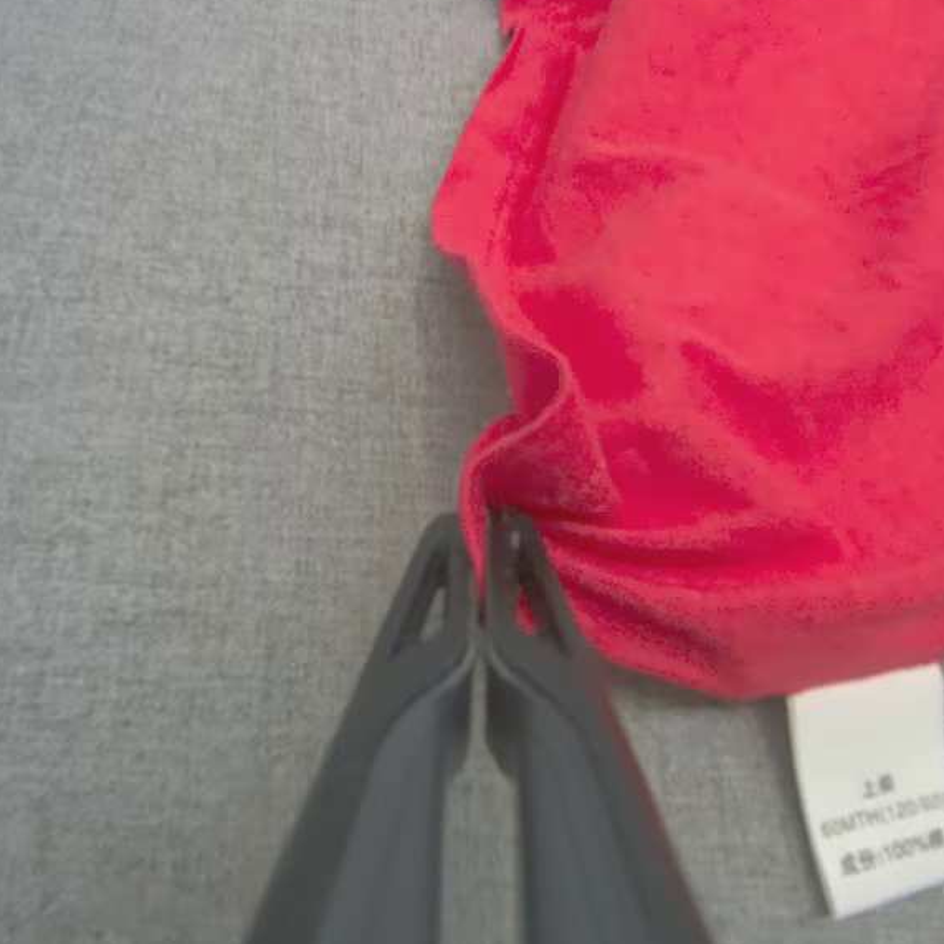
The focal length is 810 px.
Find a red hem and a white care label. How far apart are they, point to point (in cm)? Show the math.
Red hem: pixel (554, 483), depth ≈ 11.7 cm
White care label: pixel (877, 787), depth ≈ 11.9 cm
Offset in the image plane ≈ 6.7 cm
Depth offset = 11.9 - 11.7 = 0.2 cm
Straight-line distance = √(offset in the image plane² + depth offset²) = √(6.7² + 0.2²) = 6.7 cm
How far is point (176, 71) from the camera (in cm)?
16.3
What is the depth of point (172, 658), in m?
0.112
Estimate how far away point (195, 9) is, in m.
0.173
